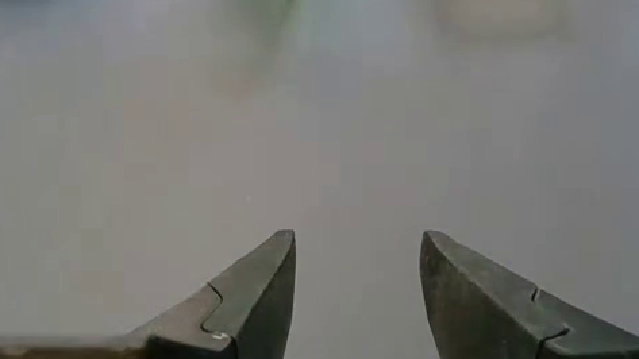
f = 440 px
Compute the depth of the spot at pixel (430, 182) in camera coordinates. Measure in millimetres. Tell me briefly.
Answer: Estimated at 296 millimetres.
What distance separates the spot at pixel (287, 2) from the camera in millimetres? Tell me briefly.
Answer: Close to 376 millimetres.
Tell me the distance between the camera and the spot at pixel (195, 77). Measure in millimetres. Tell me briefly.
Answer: Somewhere near 347 millimetres.
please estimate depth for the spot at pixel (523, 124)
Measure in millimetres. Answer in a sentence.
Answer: The spot at pixel (523, 124) sits about 311 millimetres away.
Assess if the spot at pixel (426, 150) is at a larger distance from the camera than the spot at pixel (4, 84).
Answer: no
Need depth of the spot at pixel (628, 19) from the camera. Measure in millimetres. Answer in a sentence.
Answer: It's 348 millimetres away.
